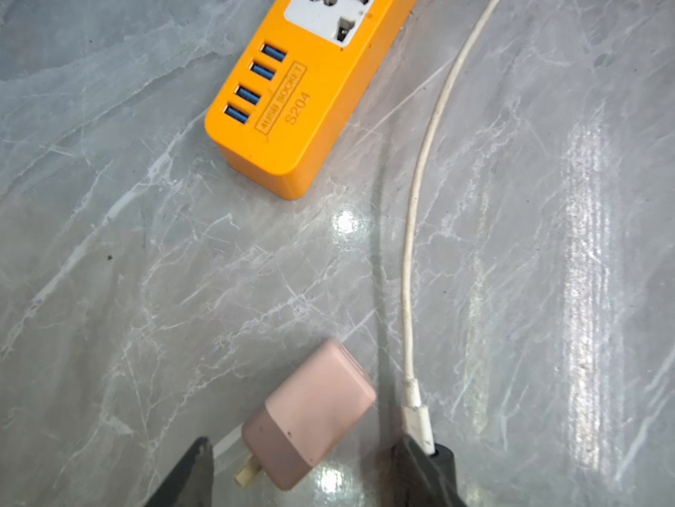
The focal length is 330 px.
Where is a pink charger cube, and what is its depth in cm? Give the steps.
Location: (322, 400)
Opposite edges: (258, 463), (359, 366)
Size in pixels = sqrt((359 - 258)^2 + (463 - 366)^2) = 140 px
Actual size ≈ 4.8 cm
Depth = focal length * actual size / size in pixels = 330 * 4.8 / 140 = 11.3 cm
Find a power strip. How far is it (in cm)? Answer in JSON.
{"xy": [286, 100], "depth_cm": 13.9}
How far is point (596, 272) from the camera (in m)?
0.145
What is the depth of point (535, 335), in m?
0.145
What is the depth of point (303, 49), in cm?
14.1
